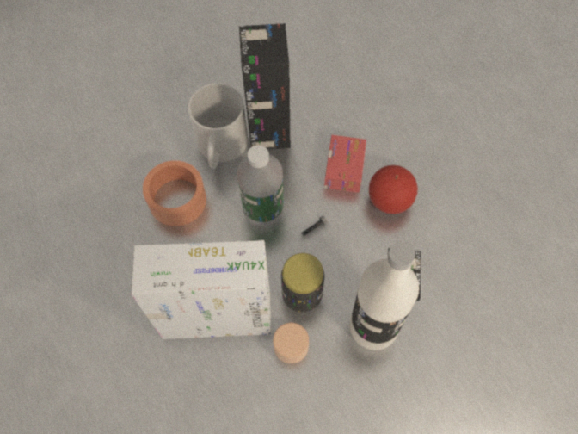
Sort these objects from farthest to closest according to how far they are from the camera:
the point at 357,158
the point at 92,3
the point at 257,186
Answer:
the point at 92,3 → the point at 357,158 → the point at 257,186

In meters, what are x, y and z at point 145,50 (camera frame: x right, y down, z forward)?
(-0.263, -0.307, 1.258)

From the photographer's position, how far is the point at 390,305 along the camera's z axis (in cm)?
83.8

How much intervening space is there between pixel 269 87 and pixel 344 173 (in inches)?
7.72

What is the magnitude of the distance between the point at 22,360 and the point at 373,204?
585 mm

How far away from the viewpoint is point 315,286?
0.958 metres

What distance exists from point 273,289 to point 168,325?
0.587 ft

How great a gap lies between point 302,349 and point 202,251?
0.768 feet

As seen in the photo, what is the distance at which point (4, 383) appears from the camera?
39.60 inches

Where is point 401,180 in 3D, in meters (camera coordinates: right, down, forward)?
(0.177, -0.058, 1.058)

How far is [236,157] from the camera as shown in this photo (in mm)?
1158

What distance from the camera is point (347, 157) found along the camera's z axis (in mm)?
1115

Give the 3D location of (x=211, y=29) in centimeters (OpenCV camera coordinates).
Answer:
(-14.6, -35.2, 127.8)

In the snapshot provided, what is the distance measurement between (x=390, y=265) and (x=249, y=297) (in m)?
0.197

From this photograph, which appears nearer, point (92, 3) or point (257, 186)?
point (257, 186)

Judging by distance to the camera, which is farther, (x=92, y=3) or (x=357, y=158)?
(x=92, y=3)

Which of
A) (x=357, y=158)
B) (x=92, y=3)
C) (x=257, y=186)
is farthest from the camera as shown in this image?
(x=92, y=3)

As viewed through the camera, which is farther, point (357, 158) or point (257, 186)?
point (357, 158)

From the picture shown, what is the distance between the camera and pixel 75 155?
45.89 inches

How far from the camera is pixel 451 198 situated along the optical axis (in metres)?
1.125

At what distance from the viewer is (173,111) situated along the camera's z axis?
3.942ft

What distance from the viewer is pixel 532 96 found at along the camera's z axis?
1.211m

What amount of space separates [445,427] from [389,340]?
0.149 meters
